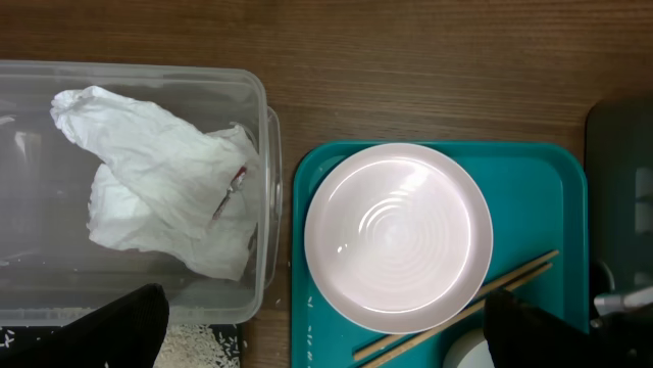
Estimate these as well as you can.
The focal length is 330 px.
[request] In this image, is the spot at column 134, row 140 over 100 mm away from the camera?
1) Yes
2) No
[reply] 1)
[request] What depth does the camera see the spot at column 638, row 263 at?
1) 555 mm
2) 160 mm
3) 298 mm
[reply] 3)
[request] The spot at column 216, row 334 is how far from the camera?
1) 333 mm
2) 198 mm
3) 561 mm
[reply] 1)
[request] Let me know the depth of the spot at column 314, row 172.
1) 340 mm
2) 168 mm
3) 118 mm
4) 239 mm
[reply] 1)
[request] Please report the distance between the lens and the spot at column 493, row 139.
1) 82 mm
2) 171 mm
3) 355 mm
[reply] 3)
